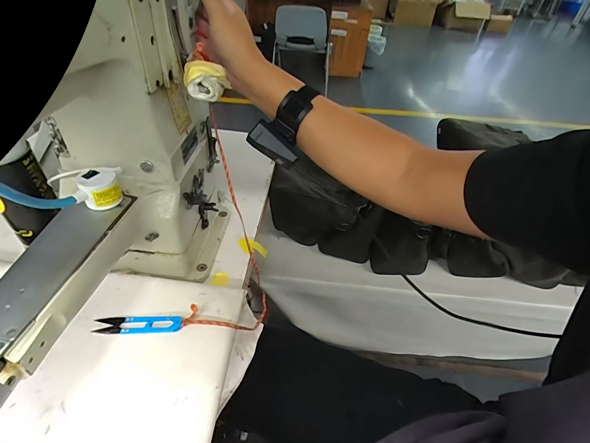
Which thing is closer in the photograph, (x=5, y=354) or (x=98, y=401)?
(x=5, y=354)

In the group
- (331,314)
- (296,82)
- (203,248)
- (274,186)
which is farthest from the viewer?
(331,314)

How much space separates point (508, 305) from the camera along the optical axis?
74.2cm

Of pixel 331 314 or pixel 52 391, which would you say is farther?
pixel 331 314

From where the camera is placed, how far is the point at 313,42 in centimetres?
249.0

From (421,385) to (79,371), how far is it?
48.4 centimetres

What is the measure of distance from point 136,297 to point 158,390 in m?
0.126

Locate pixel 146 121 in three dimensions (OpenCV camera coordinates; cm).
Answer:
(-15.4, -10.3, 33.0)

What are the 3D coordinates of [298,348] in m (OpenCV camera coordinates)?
(0.006, 0.222, 0.555)

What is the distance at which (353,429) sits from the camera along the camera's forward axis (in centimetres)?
51.0

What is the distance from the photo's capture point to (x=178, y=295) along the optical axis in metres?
0.416

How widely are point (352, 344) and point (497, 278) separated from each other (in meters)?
0.407

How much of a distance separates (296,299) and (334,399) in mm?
276

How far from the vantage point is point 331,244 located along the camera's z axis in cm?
76.9

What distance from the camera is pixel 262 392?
53.4 cm

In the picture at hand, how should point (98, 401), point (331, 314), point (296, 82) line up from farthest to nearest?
point (331, 314), point (296, 82), point (98, 401)

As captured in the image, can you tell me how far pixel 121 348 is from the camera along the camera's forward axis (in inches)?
14.25

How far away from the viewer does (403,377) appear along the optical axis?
526 millimetres

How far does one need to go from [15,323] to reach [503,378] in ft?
4.007

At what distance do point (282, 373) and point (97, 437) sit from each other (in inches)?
11.85

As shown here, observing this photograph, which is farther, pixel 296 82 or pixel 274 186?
pixel 274 186

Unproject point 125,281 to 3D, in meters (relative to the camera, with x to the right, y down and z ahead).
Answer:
(-0.229, 0.080, 0.429)

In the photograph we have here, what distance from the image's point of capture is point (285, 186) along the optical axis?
661mm
